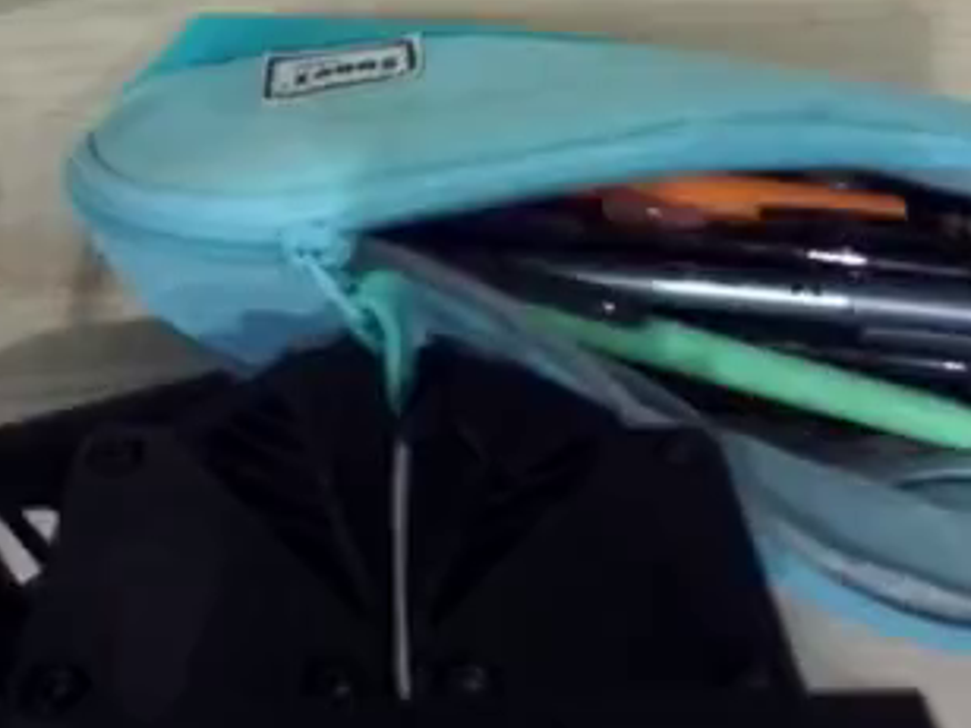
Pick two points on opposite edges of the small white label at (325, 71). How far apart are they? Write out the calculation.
True size ≈ 3.0 cm
Opposite edges: (267, 79), (420, 59)
Apparent size = √((420 − 267)² + (79 − 59)²) = 154 px
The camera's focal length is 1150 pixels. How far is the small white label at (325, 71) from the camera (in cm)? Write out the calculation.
Depth = focal length × true size / apparent size = 1150 × 3.0 / 154 = 22.4 cm
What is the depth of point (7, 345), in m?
0.292
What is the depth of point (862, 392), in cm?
23.7
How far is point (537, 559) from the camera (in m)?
0.147
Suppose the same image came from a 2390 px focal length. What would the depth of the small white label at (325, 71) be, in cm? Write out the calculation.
Depth = focal length × true size / apparent size = 2390 × 3.0 / 154 = 46.6 cm
